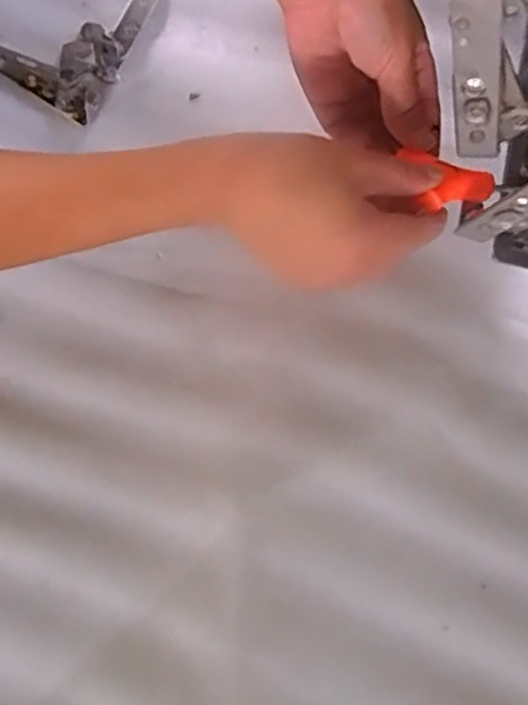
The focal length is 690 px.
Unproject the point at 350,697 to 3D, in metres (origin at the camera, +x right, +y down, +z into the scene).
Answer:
(0.048, 0.198, 0.401)

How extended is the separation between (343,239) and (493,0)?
12.0 cm

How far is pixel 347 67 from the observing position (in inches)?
16.59

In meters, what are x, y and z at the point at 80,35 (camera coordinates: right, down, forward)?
(-0.144, -0.248, 0.529)

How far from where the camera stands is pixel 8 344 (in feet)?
1.529

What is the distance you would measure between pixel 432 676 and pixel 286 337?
22.0cm

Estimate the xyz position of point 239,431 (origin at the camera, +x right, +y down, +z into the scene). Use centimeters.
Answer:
(-1.6, 4.9, 42.7)

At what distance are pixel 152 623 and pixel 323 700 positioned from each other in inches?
4.19

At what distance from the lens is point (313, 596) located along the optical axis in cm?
40.6

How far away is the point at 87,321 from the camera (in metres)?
0.474

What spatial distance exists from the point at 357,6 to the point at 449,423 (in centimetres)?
25.0

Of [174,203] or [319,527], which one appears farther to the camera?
[319,527]

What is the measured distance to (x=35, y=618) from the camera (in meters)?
0.420

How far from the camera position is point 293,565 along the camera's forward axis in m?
0.405

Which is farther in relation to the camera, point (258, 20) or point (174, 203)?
point (258, 20)

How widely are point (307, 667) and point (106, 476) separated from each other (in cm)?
16.6

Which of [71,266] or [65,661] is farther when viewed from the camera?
[71,266]

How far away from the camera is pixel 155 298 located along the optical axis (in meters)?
0.475

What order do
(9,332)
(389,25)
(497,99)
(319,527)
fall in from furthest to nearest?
(9,332) → (319,527) → (389,25) → (497,99)

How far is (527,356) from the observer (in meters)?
0.485

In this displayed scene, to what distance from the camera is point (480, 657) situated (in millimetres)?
430

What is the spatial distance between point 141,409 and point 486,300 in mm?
242

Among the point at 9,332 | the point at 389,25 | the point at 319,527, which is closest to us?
the point at 389,25
